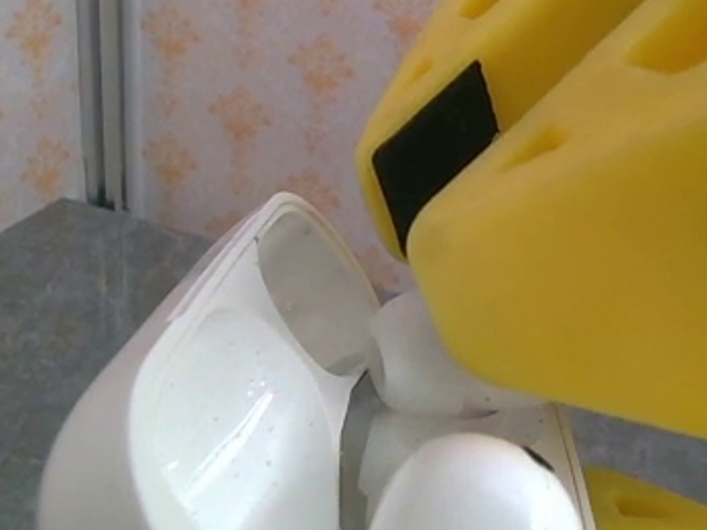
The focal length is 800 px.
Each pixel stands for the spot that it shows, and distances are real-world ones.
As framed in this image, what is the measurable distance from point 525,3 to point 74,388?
0.52m

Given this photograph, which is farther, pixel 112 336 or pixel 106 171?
pixel 106 171

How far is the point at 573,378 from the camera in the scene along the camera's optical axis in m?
0.06

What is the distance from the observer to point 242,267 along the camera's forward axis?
84mm

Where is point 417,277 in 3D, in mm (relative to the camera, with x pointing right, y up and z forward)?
(5, -1, 66)

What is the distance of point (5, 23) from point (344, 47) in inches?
10.23

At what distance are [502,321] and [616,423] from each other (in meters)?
0.54

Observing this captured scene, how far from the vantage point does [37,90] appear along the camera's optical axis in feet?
2.27

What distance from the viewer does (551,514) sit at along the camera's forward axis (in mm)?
64

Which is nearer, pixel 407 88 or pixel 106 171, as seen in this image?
pixel 407 88

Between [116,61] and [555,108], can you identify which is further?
[116,61]

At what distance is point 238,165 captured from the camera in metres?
0.75

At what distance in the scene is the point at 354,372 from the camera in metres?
0.09

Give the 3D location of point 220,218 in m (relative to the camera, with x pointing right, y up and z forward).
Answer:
(-0.125, 0.046, 0.788)

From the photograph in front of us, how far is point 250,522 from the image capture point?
6.8 centimetres

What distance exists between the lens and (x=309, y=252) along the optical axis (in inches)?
3.64

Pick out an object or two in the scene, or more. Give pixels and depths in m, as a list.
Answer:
- charging case [224, 496]: 0.067 m
